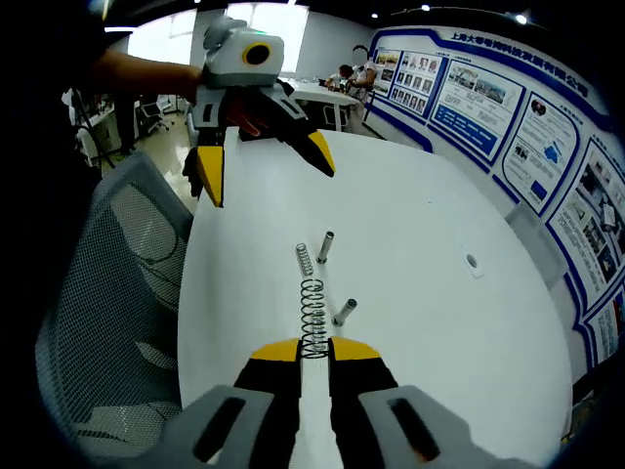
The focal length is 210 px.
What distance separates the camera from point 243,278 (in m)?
0.273

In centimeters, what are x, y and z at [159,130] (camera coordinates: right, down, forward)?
(-283.4, -202.5, 251.3)

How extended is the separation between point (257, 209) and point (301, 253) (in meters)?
0.131

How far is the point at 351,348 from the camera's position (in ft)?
0.304

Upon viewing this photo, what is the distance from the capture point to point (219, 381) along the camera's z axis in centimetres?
17.5

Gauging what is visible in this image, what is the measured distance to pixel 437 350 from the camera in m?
0.245

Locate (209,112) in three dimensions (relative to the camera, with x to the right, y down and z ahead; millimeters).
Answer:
(-94, -114, 138)

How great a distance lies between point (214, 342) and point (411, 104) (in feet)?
11.630

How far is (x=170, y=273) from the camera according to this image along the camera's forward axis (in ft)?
0.890

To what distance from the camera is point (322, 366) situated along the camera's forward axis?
0.214 m

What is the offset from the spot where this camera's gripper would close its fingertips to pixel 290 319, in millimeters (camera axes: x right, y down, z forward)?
(-37, 36, 124)

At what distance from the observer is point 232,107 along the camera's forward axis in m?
0.189

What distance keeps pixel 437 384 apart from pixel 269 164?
1.898ft

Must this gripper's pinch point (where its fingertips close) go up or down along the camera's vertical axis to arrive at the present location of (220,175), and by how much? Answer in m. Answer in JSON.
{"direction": "up", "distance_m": 0.109}

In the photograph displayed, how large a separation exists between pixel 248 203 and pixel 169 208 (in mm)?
154

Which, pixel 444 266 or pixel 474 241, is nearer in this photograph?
pixel 444 266

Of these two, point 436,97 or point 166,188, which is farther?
point 436,97

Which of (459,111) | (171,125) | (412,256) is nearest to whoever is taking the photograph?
(412,256)

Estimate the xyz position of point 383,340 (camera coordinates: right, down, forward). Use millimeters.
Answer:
(92, 134, 249)

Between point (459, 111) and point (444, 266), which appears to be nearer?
point (444, 266)

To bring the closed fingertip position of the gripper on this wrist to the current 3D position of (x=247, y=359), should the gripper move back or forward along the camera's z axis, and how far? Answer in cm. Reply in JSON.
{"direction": "forward", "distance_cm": 7.7}

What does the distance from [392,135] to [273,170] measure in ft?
11.021

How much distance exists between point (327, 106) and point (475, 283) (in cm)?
238.4

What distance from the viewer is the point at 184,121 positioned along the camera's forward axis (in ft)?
9.210

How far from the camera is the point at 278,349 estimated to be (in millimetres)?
87

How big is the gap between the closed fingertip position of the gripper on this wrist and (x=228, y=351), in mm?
148

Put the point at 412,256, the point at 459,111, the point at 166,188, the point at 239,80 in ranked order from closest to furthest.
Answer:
the point at 239,80
the point at 166,188
the point at 412,256
the point at 459,111
